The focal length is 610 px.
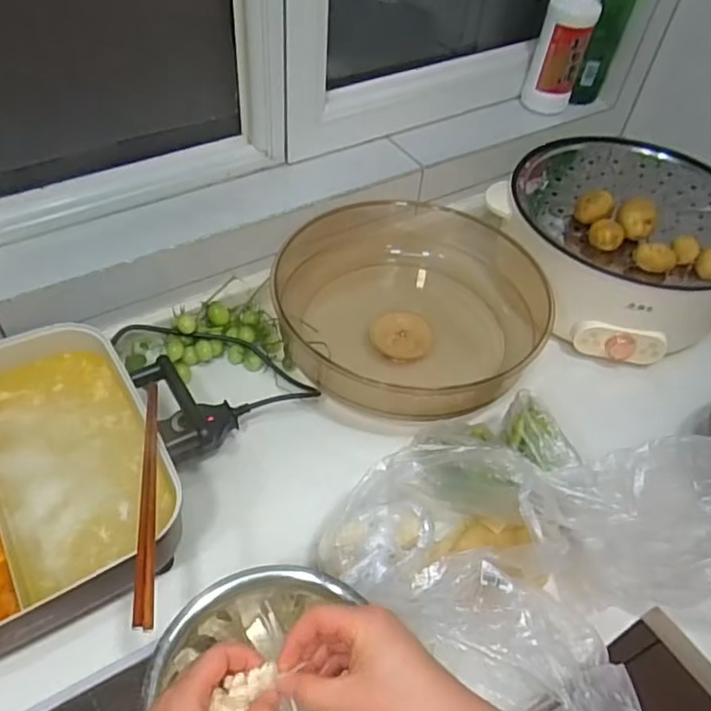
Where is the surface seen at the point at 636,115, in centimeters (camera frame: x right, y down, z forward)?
(49.0, -41.8, 110.4)

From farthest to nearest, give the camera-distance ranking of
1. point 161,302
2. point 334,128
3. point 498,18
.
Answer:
point 498,18 → point 334,128 → point 161,302

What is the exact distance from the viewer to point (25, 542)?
0.538 m

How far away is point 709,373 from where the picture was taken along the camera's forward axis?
2.784 ft

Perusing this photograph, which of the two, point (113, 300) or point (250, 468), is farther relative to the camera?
point (113, 300)

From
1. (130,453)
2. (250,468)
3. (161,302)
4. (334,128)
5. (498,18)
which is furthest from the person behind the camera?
(498,18)

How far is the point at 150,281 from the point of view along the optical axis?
82.4 cm

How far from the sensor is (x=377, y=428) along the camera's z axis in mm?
774

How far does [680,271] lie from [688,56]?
45.1 centimetres

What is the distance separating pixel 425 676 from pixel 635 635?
17.91 inches

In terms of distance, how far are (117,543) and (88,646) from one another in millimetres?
107

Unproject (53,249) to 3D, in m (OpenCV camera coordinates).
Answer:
(-0.383, -0.133, 0.771)

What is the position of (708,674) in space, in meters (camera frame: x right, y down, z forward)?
(0.357, 0.324, 0.611)

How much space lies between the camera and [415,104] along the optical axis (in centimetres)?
95.2

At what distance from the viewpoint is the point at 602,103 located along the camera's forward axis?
1.084 meters

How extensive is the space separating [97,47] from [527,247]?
57.6 centimetres

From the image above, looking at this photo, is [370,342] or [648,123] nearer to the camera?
[370,342]

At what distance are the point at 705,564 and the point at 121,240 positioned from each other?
764 mm

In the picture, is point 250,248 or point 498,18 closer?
point 250,248

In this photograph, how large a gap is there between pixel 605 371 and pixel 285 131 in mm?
551

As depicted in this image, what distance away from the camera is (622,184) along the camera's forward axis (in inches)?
35.73

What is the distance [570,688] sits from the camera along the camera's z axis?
1.599 feet

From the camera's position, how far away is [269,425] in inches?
29.47
